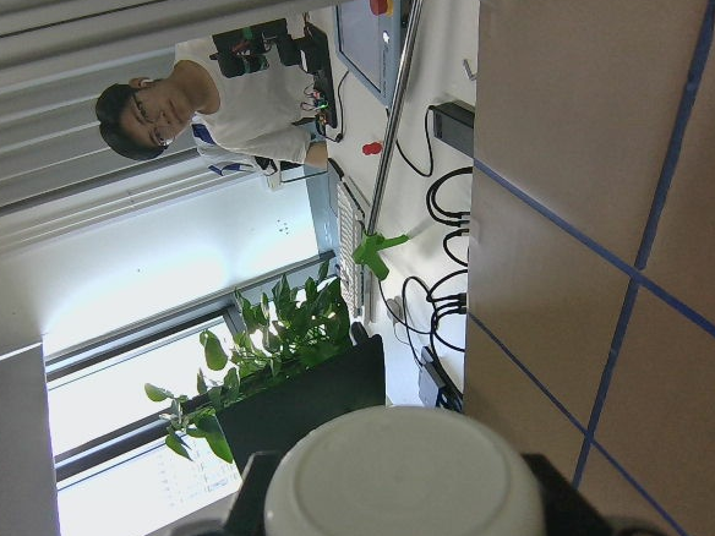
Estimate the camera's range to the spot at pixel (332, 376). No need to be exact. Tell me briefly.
That's 100 cm.
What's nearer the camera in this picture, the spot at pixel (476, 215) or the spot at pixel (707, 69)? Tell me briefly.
That would be the spot at pixel (707, 69).
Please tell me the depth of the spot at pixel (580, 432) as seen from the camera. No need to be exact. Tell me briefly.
Estimated at 66 cm.
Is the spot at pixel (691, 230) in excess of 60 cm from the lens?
Nope.
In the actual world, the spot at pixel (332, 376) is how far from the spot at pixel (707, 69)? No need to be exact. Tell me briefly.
The distance is about 76 cm.
